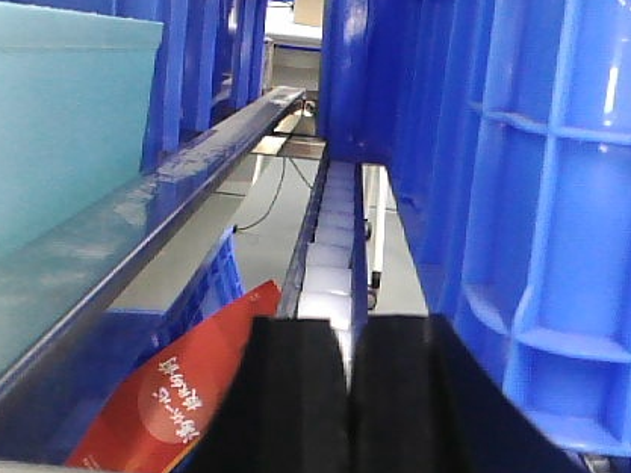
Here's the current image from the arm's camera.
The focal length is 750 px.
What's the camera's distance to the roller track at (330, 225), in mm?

The roller track at (330, 225) lies at roughly 510 mm from the camera.

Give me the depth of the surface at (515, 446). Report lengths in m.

Looking through the camera, the surface at (515, 446) is about 0.079 m away.

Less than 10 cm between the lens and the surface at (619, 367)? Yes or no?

no

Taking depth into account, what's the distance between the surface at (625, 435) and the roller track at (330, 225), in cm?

From the surface at (625, 435) to the roller track at (330, 225) it is 32.5 cm.

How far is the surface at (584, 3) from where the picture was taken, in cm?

Along the camera's viewing axis, the surface at (584, 3) is 17.8 cm out.

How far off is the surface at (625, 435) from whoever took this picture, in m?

Measured from the camera, the surface at (625, 435) is 0.198 m away.

